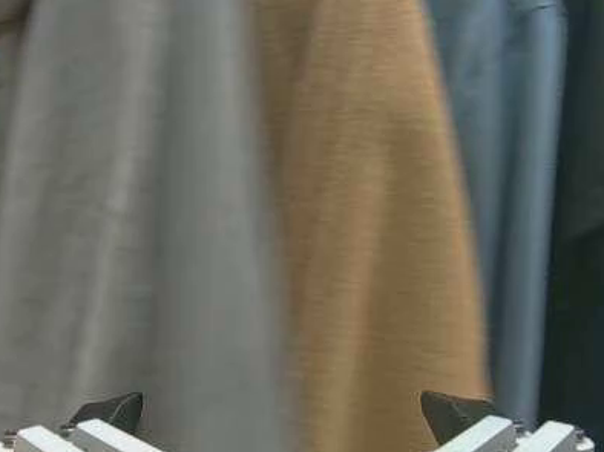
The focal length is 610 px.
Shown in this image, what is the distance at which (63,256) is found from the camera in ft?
0.940

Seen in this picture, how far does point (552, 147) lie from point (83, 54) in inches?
10.63

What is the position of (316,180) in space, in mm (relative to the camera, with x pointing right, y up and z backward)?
(6, 20, -267)

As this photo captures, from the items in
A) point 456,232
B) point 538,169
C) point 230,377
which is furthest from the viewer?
point 538,169

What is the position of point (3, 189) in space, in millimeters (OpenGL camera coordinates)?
(-157, 20, -309)

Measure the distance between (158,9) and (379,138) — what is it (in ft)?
0.352

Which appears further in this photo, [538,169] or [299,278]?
[538,169]

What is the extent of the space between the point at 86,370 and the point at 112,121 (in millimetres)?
115

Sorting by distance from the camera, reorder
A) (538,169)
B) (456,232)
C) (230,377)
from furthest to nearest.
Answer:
(538,169) → (456,232) → (230,377)

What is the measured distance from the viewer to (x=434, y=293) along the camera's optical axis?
0.278 metres

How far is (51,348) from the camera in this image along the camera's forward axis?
287 millimetres

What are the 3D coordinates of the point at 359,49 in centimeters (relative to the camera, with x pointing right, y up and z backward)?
(2.5, 7.7, -27.4)

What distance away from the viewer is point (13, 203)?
30.2 cm

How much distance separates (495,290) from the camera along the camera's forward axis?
37.1cm

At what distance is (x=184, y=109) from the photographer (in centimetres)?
24.5

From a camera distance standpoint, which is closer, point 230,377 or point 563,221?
point 230,377

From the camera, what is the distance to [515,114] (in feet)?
1.223

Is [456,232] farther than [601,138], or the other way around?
[601,138]

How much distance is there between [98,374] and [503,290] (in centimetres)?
23.8

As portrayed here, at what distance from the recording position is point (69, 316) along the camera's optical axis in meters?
0.284

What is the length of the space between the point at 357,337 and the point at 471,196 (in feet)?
0.505

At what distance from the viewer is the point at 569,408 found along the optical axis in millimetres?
451

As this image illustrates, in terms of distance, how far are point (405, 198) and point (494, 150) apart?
0.406 feet
